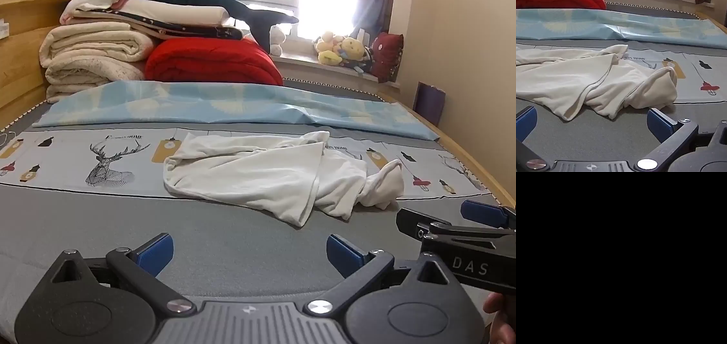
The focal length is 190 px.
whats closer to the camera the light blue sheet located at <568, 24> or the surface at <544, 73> The surface at <544, 73>.
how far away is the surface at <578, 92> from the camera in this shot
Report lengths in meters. 0.423 meters.
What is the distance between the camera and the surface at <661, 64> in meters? 0.663 meters.
